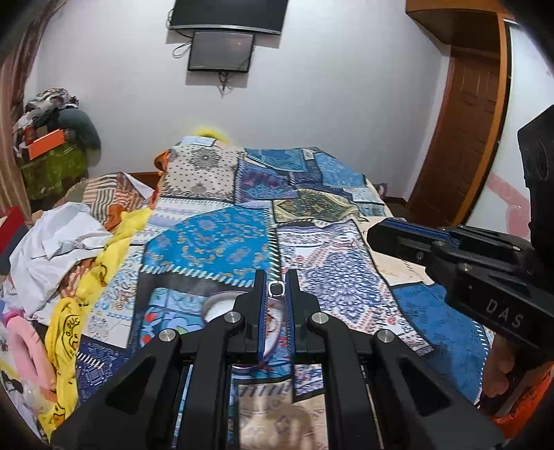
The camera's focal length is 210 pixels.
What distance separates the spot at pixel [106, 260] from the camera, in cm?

The spot at pixel [106, 260] sits about 32.2cm away.

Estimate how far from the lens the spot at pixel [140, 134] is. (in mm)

About 1171mm from the camera.

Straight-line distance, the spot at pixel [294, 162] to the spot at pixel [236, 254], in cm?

That's roughly 61.1cm.

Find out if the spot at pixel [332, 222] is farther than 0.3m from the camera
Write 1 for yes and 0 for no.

1

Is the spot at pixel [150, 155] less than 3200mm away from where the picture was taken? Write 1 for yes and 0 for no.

1

